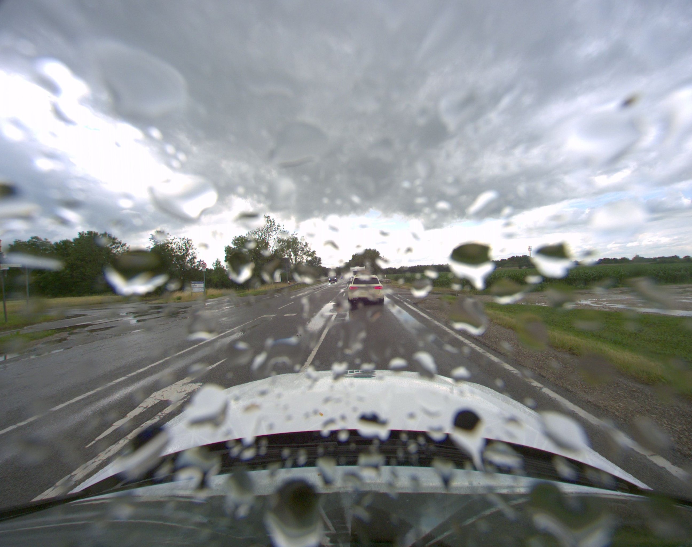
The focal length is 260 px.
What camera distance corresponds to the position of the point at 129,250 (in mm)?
47285

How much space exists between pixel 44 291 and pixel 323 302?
57908mm

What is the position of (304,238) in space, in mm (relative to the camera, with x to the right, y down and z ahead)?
(-10971, -7806, 60769)

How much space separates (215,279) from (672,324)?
191 ft

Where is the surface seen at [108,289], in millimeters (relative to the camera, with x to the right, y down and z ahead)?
(-43332, 3156, 46277)

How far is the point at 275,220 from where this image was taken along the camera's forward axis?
46118 mm

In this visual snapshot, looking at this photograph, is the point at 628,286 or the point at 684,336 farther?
the point at 628,286

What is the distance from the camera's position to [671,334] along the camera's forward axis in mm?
7281

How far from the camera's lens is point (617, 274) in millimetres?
25010

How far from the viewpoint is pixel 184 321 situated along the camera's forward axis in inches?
405

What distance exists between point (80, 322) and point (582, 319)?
2082 cm

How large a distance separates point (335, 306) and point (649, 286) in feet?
97.7

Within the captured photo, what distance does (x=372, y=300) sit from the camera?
1233cm

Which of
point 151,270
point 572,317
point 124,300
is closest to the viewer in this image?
point 572,317

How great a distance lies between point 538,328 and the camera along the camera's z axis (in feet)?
23.2

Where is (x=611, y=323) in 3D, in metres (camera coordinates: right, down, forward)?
(8.89, 1.73, 8.82)

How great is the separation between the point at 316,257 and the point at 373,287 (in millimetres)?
49104

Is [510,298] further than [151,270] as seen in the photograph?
No

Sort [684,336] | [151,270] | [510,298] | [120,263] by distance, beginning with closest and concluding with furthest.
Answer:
[684,336]
[510,298]
[151,270]
[120,263]

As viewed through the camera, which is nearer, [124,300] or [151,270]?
[124,300]

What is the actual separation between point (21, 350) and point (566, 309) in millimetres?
18698

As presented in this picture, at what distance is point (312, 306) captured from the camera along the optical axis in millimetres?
12834

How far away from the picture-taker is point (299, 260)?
59192mm
